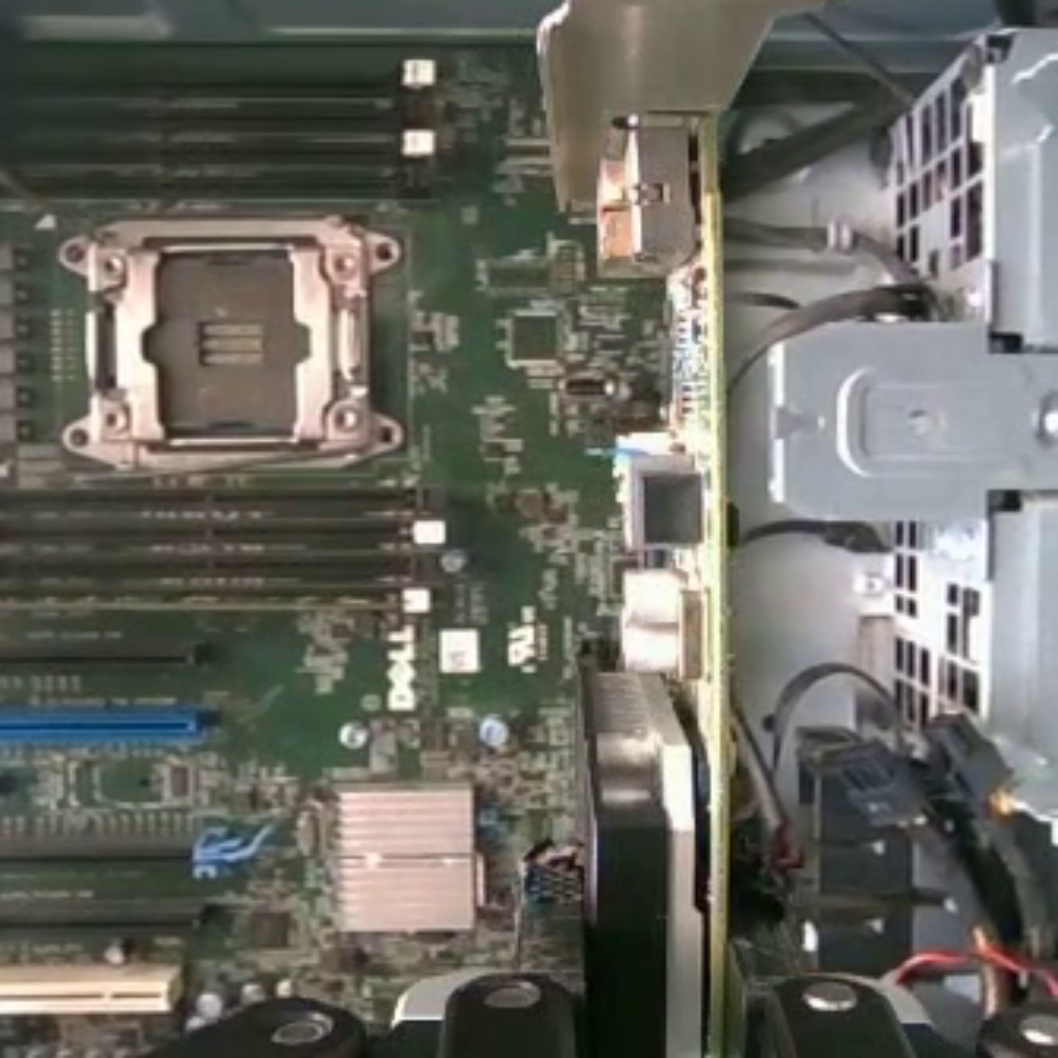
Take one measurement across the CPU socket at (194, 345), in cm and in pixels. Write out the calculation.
Actual span: about 8.4 cm
Edges: (86, 345), (367, 345)
Span in pixels = 367 - 86 = 281 px
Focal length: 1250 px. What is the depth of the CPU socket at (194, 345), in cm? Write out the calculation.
Depth = focal length * actual span / span in pixels = 1250 * 8.4 / 281 = 37.4 cm
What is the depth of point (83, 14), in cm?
35.9
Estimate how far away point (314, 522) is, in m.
0.38
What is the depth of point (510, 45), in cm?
37.9
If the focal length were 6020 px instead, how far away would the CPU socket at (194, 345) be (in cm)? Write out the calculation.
Depth = focal length * actual span / span in pixels = 6020 * 8.4 / 281 = 180.0 cm
